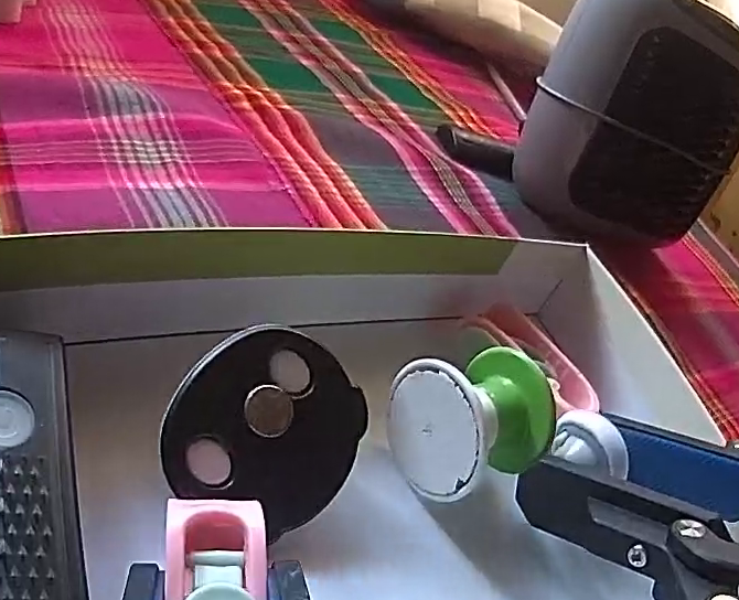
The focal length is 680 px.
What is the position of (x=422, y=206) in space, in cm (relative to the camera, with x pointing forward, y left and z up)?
(27.9, -2.3, 3.8)

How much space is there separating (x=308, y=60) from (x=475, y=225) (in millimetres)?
142

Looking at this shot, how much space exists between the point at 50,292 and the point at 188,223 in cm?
7.3

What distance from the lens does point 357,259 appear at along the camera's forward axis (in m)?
0.182

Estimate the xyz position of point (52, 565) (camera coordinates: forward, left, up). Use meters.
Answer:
(0.094, 0.050, -0.042)

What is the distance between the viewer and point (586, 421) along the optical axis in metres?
0.175

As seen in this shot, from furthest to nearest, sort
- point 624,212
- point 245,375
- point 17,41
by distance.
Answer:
1. point 624,212
2. point 17,41
3. point 245,375

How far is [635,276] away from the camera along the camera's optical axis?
0.326 m

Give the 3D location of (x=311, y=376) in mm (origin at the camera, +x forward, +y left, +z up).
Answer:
(145, 12, -16)

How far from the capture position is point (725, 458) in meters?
0.163

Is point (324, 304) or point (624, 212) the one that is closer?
point (324, 304)

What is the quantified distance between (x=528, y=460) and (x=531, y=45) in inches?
15.13

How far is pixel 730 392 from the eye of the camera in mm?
295

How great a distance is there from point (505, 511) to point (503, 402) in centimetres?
3.3

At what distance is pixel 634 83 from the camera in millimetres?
269

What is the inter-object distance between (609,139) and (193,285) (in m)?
0.208

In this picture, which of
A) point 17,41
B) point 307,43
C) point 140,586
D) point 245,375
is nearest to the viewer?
point 140,586

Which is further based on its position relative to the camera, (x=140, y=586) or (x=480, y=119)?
(x=480, y=119)

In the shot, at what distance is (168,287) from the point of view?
0.510 ft

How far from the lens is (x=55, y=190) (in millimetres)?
194

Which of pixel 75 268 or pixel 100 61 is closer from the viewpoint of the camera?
pixel 75 268

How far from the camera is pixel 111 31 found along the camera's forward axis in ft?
0.989

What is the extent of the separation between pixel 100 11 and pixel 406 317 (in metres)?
0.241
